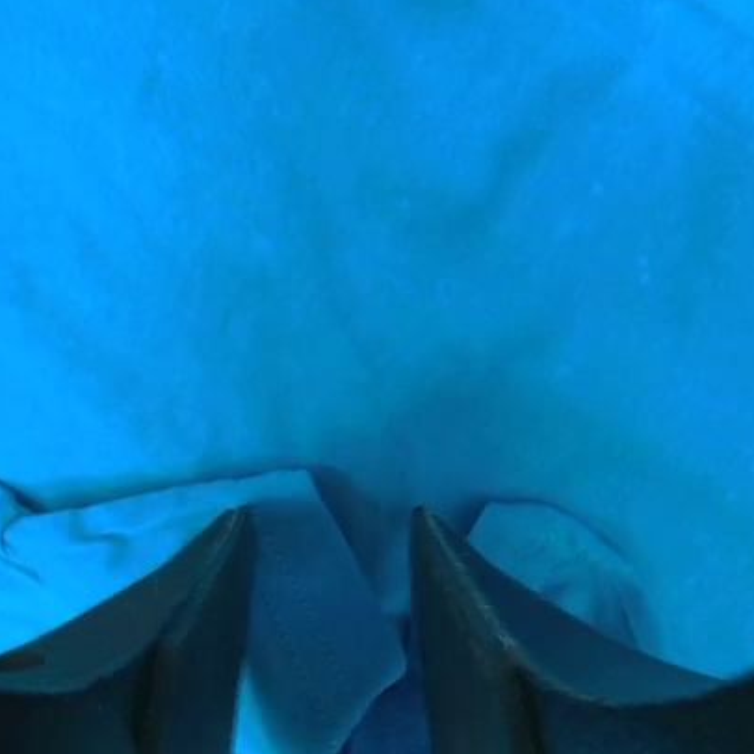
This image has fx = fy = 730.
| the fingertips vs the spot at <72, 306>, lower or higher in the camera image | lower |
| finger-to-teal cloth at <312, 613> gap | 0.8in |
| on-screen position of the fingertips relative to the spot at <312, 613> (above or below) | above |
